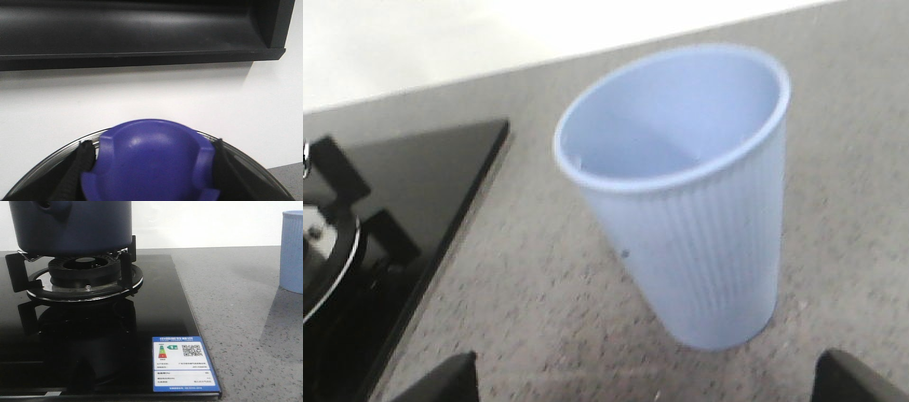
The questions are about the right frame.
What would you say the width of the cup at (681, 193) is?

7.3 cm.

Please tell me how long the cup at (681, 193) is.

11.5 cm.

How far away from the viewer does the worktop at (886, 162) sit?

29.5 cm.

